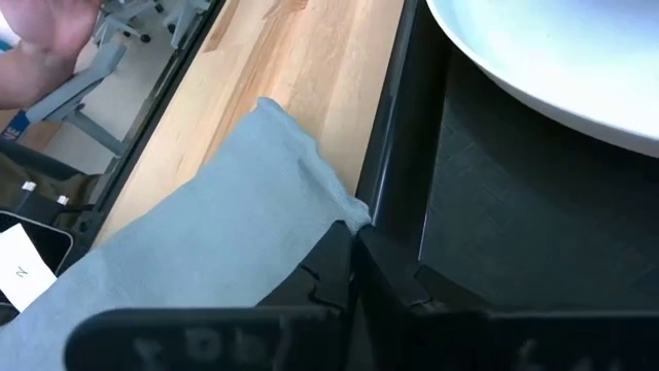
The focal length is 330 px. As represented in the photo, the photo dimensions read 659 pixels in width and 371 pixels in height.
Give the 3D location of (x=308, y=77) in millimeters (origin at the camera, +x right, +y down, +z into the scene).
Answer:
(-12, -67, 210)

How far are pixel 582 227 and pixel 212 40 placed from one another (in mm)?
292

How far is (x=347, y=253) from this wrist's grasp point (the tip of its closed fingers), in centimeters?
2.5

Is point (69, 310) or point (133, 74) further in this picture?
point (133, 74)

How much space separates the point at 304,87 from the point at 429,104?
0.086m

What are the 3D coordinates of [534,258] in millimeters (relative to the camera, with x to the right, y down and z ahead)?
(68, 24, 109)

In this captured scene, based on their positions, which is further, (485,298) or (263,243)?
(263,243)

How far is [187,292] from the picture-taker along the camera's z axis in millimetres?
153

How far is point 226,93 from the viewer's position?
0.793ft

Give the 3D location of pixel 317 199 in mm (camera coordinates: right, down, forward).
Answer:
(-4, 6, 144)

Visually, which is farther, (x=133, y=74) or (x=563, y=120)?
(x=133, y=74)

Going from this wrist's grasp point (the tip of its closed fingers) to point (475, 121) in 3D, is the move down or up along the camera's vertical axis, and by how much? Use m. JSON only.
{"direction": "up", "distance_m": 0.046}

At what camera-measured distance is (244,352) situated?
1.39 inches

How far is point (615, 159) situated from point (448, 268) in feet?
0.222

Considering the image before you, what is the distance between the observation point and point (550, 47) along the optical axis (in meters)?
0.135

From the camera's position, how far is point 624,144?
97 mm

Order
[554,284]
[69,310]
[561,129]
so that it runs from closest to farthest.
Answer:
[554,284] → [561,129] → [69,310]

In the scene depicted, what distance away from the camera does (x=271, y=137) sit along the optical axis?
0.174 m

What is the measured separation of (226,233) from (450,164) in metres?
0.106

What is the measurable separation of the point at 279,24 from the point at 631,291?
0.254 meters

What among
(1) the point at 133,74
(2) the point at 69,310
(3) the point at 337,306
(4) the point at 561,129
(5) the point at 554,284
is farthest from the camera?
(1) the point at 133,74

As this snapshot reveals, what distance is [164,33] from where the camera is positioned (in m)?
2.714

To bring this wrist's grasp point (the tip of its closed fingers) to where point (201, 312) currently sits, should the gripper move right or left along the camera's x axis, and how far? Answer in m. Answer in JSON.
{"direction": "left", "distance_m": 0.024}

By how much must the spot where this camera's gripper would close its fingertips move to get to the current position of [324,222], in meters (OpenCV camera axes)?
(-0.011, -0.004, 0.028)

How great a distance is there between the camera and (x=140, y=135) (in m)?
0.257

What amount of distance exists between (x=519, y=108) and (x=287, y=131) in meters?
0.105

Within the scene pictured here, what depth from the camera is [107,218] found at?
0.223 metres
